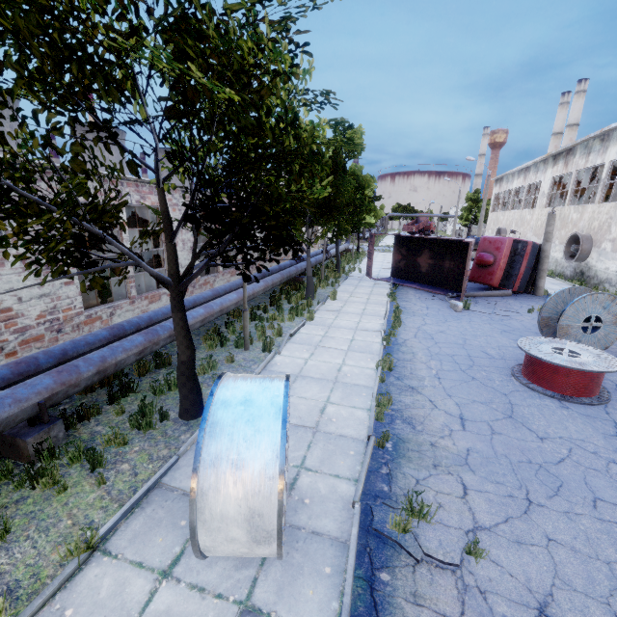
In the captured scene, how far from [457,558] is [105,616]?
3.96m

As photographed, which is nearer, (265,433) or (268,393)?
(265,433)

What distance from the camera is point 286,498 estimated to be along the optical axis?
4578 millimetres

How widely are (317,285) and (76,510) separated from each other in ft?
48.3

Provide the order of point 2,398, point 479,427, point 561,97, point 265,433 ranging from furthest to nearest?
point 561,97, point 479,427, point 2,398, point 265,433

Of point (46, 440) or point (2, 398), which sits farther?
point (46, 440)

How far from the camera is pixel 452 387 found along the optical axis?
7.80 metres

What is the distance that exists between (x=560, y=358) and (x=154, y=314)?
10677 millimetres

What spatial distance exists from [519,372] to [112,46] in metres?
10.6

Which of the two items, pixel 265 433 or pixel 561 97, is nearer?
pixel 265 433

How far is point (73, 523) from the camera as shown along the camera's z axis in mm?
4125

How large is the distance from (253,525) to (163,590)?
1.53 meters

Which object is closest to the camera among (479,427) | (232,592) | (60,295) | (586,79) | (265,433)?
(265,433)

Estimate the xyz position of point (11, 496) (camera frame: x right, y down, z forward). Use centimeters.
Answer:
(-434, 274, 450)

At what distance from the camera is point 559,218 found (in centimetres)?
2525

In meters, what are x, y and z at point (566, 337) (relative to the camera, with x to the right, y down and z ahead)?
(8.12, 0.93, 9.71)

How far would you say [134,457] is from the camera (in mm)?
5277

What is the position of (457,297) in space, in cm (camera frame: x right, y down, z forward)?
(796, -59, 1648)

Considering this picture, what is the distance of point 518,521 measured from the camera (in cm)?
434

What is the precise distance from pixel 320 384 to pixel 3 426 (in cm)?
579

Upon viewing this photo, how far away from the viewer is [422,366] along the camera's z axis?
29.0ft

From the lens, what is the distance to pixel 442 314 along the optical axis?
1380 centimetres

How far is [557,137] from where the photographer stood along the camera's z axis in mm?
72688
